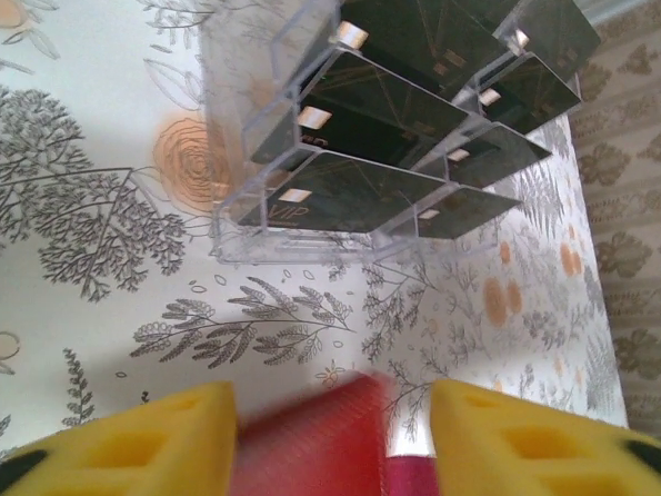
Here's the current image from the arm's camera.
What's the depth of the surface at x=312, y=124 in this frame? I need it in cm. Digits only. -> 15.4
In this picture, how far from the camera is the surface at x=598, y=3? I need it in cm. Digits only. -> 66.4
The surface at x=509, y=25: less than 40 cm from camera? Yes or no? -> yes
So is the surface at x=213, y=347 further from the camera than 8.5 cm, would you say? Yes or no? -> yes
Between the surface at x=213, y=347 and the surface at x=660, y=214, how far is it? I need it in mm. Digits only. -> 677
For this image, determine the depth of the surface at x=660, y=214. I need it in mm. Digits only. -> 604
